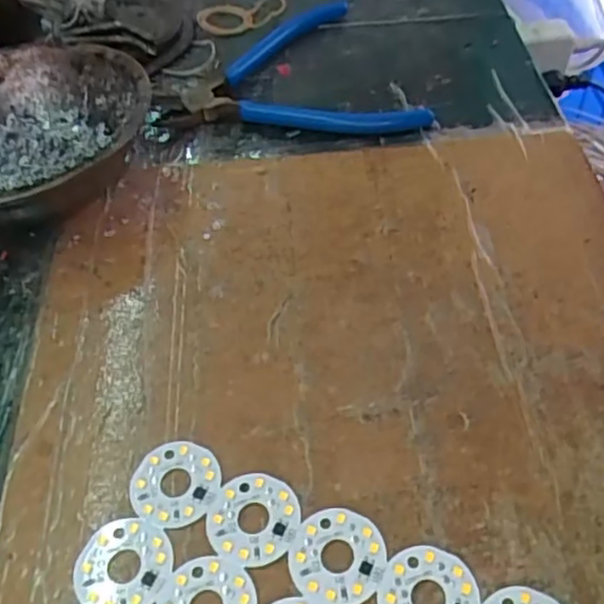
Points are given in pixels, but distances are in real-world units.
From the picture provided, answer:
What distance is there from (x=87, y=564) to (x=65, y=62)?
0.26m

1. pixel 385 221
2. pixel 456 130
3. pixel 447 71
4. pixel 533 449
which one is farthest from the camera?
pixel 447 71

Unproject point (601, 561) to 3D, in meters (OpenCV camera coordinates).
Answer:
(0.096, 0.083, 0.210)

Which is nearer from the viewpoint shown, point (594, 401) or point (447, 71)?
point (594, 401)

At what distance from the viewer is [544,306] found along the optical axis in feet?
0.90

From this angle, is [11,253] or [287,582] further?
[11,253]

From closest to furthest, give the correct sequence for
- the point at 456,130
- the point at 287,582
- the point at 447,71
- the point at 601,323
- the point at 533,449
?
the point at 287,582 < the point at 533,449 < the point at 601,323 < the point at 456,130 < the point at 447,71

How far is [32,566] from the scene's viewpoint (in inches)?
8.68

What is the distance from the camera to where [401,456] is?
23.6cm

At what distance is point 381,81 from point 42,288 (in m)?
0.22

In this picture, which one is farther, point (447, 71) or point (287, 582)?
point (447, 71)

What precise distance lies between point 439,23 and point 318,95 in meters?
0.11

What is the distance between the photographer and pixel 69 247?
0.31m

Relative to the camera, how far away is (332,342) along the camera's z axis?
26.9 cm

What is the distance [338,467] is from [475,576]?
2.24 inches

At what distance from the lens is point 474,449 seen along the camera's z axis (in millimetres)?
236

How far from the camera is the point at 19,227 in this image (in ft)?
1.05

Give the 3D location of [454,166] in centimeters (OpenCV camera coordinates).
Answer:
(7.7, -6.8, 33.3)

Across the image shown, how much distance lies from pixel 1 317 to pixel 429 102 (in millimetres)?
247

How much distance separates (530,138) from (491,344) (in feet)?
0.46

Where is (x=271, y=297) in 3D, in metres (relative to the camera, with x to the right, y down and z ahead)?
(-0.013, -0.002, 0.285)

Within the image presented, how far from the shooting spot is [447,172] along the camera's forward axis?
0.33 meters

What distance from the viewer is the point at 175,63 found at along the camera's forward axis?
0.40 m
